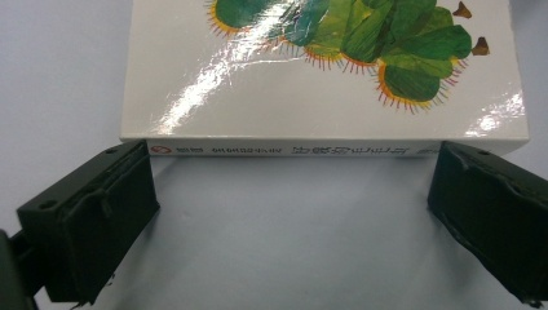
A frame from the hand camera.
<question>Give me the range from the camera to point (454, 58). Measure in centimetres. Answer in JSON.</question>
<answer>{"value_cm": 8.6}</answer>
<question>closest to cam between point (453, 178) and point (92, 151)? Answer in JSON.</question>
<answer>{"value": "point (453, 178)"}</answer>
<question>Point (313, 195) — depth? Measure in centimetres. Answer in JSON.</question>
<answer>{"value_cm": 9.6}</answer>
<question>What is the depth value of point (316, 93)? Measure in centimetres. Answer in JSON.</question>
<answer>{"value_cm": 8.2}</answer>
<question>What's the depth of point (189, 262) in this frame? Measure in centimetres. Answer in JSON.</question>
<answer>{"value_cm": 8.7}</answer>
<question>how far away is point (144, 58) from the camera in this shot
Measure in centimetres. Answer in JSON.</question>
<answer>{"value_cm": 8.8}</answer>
